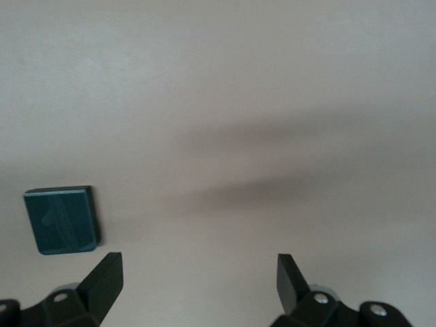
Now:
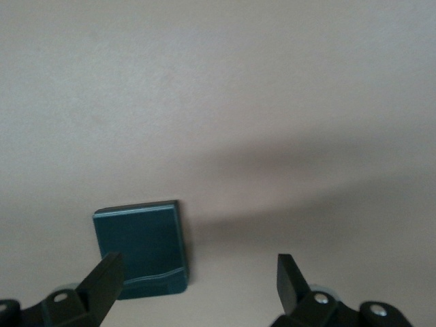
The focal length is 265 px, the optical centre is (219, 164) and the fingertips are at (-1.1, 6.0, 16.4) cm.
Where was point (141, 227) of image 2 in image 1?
[60, 205]
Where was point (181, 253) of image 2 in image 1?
[91, 225]
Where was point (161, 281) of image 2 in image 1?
[78, 244]
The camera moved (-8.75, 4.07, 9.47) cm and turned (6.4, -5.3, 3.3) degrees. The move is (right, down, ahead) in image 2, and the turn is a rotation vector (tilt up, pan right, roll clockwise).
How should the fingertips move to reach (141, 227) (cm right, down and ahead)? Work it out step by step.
Match in image 1: (60, 205)
Lens distortion: small
With the camera's turn undone = (60, 205) rotated by (-6.4, 5.3, -3.3) degrees = (92, 241)
Disparity in x = 92 − 141 = -49 px
Pixels from centre = 92 − 219 = -127 px
Depth = (focal length × move right − pixels from centre × move ahead) ÷ disparity = (265 × (-8.75) − (-127) × 9.47) ÷ (-49) = (-2318.75 − (-1202.69)) ÷ (-49) = -1116.06 ÷ (-49) = 22.8 cm
Right of the camera = (x − centre x) × depth ÷ focal length = (141 − 219) × 22.8 ÷ 265 = -6.7 cm
Down from the camera = (y − centre y) × depth ÷ focal length = (227 − 164) × 22.8 ÷ 265 = 5.4 cm
Offset = (right, down, depth) − fingertips = (-6.7, 5.4, 22.8) − (-1.1, 6.0, 16.4) = (-5.6, -0.6, 6.4) cm
Between the fingers? no
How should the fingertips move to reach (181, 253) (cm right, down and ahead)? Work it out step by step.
Match in image 1: (91, 225)
Lens distortion: small
With the camera's turn undone = (91, 225) rotated by (-6.4, 5.3, -3.3) degrees = (121, 261)
Disparity in x = 121 − 181 = -60 px
Pixels from centre = 121 − 219 = -98 px
Depth = (focal length × move right − pixels from centre × move ahead) ÷ disparity = (265 × (-8.75) − (-98) × 9.47) ÷ (-60) = (-2318.75 − (-928.06)) ÷ (-60) = -1390.69 ÷ (-60) = 23.2 cm
Right of the camera = (x − centre x) × depth ÷ focal length = (181 − 219) × 23.2 ÷ 265 = -3.3 cm
Down from the camera = (y − centre y) × depth ÷ focal length = (253 − 164) × 23.2 ÷ 265 = 7.8 cm
Offset = (right, down, depth) − fingertips = (-3.3, 7.8, 23.2) − (-1.1, 6.0, 16.4) = (-2.2, 1.8, 6.8) cm
Between the fingers? no
